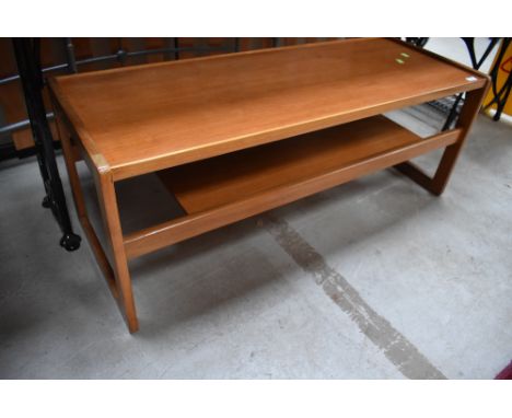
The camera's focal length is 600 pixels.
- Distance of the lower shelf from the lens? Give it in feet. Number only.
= 5
